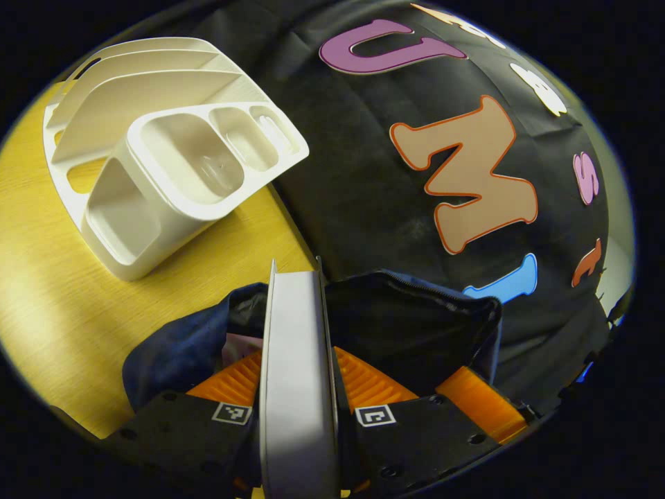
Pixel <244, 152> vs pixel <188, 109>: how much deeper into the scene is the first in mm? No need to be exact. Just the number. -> 86
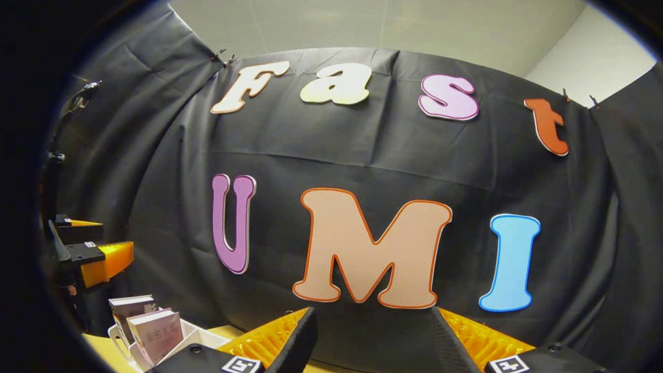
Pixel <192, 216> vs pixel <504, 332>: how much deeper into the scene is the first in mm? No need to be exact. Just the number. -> 288
